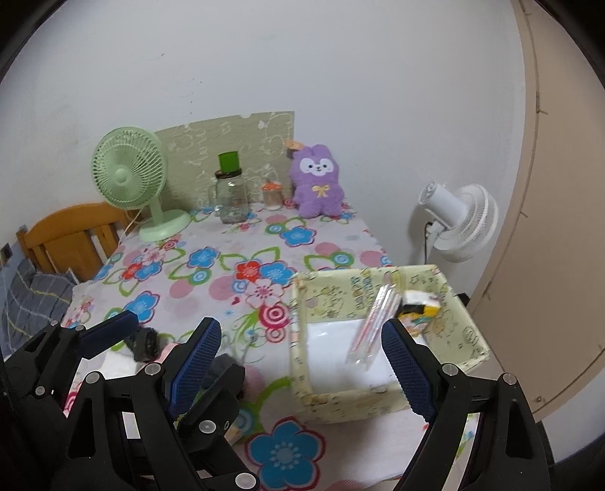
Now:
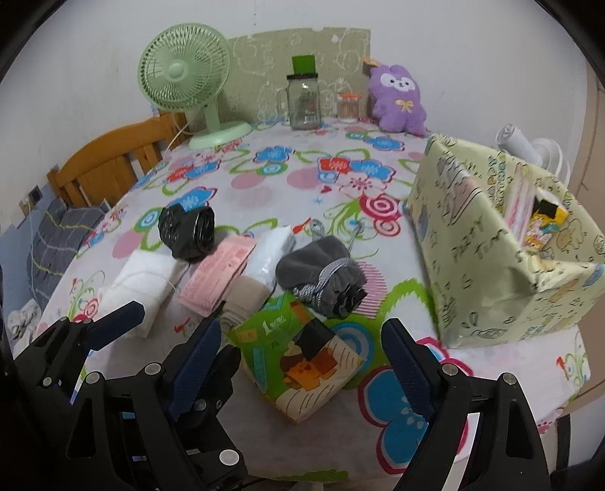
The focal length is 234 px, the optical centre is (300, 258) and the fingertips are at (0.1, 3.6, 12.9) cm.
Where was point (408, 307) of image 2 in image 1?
[278, 398]
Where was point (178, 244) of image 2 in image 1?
[136, 351]
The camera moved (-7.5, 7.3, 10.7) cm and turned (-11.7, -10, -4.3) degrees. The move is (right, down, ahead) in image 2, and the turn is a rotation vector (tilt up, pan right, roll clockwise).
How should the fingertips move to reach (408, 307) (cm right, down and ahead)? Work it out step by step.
In image 1: (278, 398)
Lens distortion: too large to triangulate
Estimated depth ≈ 16.6 cm
Right of the camera ≈ 8.4 cm
Down from the camera ≈ 3.8 cm
From the fingertips = (right, down, depth) - fingertips = (8.4, 3.8, 16.6) - (0.1, 3.6, 12.9) = (8.3, 0.2, 3.7) cm
Would the fingertips close on that exact spot? no
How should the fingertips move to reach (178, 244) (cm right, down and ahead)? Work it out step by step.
In image 1: (136, 351)
Lens distortion: too large to triangulate
Estimated depth ≈ 19.7 cm
Right of the camera ≈ -11.4 cm
Down from the camera ≈ -1.3 cm
From the fingertips = (right, down, depth) - fingertips = (-11.4, -1.3, 19.7) - (0.1, 3.6, 12.9) = (-11.5, -4.9, 6.8) cm
Would the fingertips close on that exact spot? no
